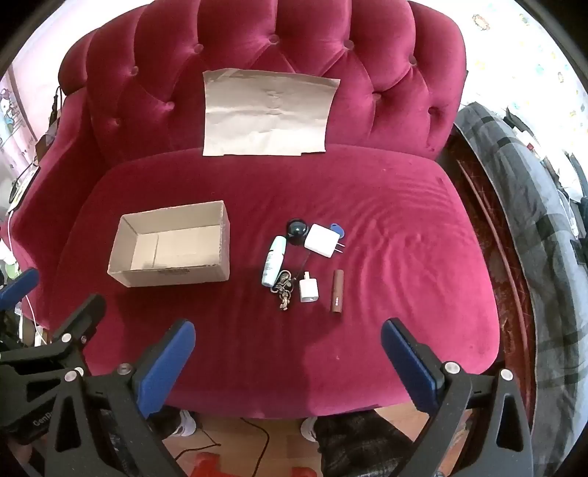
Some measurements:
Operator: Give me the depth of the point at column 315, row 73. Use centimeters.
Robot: 40.7
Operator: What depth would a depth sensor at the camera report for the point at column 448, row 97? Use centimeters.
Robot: 41.6
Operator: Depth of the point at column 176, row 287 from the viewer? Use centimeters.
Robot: 35.6
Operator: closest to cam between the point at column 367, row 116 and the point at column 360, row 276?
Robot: point at column 360, row 276
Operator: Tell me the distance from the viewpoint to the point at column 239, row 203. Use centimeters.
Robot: 44.4
